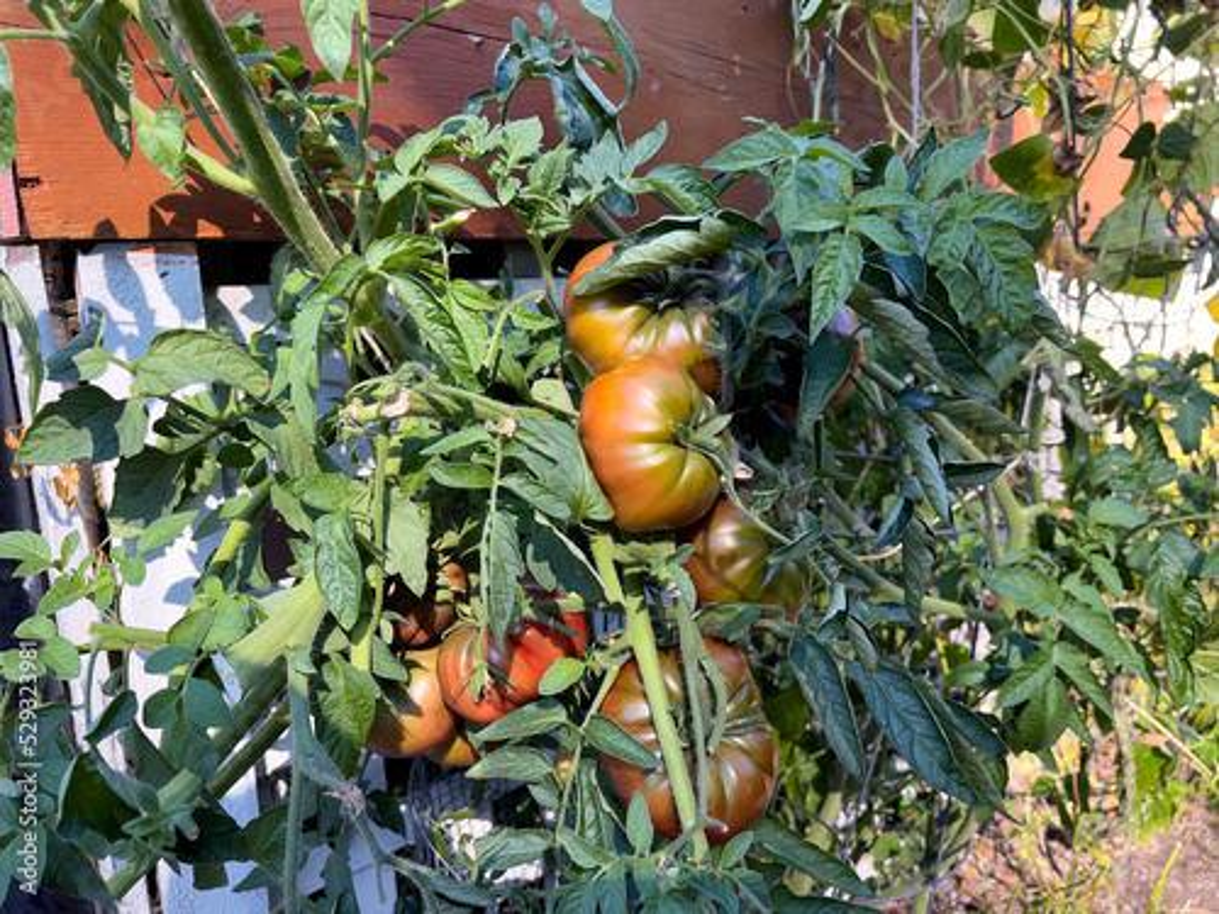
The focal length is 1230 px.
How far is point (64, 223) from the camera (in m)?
0.72
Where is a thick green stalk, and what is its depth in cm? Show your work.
Position in the image: (652, 688)
Endpoints: (603, 534), (703, 856)
Apparent size = √((703 - 603)² + (856 - 534)²) = 337 px
Physical size ≈ 16.6 cm
Depth = focal length · physical size / apparent size = 1230 · 16.6 / 337 = 60.6 cm
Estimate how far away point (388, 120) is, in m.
0.85
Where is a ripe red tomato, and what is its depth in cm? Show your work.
Position in the image: (727, 759)
Endpoints: (635, 661), (756, 820)
Apparent size = √((756 - 635)² + (820 - 661)²) = 200 px
Physical size ≈ 10.2 cm
Depth = focal length · physical size / apparent size = 1230 · 10.2 / 200 = 62.7 cm
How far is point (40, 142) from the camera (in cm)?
70.7
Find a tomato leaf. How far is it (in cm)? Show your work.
Position in the image: (659, 252)
Endpoints: (574, 291), (730, 225)
Apparent size = √((730 - 574)² + (291 - 225)²) = 169 px
Physical size ≈ 8.2 cm
Depth = focal length · physical size / apparent size = 1230 · 8.2 / 169 = 59.7 cm
